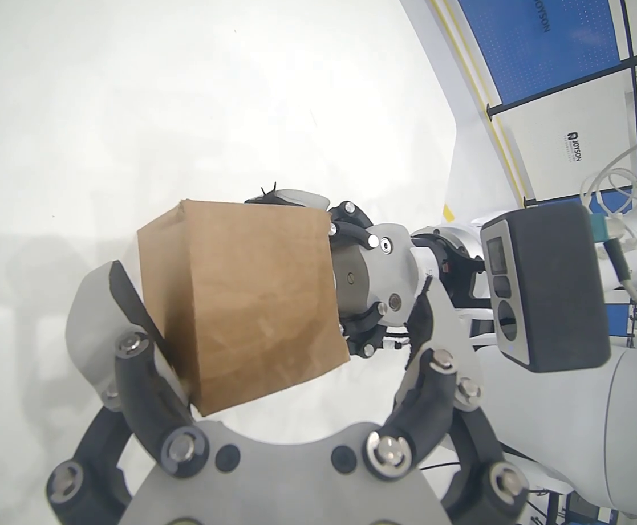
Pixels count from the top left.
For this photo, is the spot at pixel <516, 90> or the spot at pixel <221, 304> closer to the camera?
That would be the spot at pixel <221, 304>.

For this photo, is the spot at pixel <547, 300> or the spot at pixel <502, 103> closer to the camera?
That would be the spot at pixel <547, 300>.

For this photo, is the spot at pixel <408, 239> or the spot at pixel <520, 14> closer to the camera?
That would be the spot at pixel <408, 239>.

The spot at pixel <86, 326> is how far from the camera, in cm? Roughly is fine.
I'd estimate 7 centimetres.

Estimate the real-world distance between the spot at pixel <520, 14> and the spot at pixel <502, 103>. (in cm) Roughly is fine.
They're about 81 centimetres apart.

